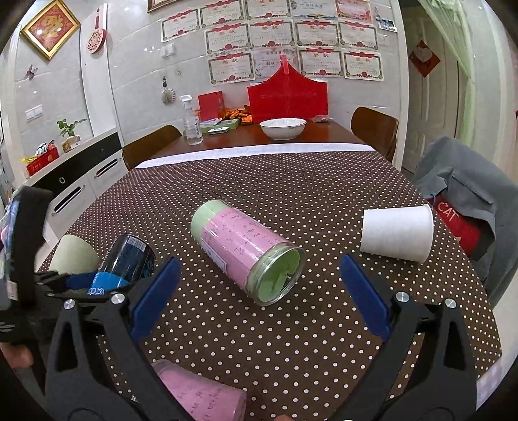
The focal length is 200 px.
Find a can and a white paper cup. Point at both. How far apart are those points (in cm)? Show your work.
Can: at (252, 255), depth ≈ 17.3 cm
White paper cup: at (400, 233), depth ≈ 18.4 cm
Offset in the image plane ≈ 16.6 cm
Depth offset = 18.4 - 17.3 = 1.1 cm
Total distance = √(offset in the image plane² + depth offset²) = √(16.6² + 1.1²) = 16.6 cm
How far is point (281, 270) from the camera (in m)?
0.18
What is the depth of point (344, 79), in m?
1.00
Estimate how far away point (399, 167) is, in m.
1.27
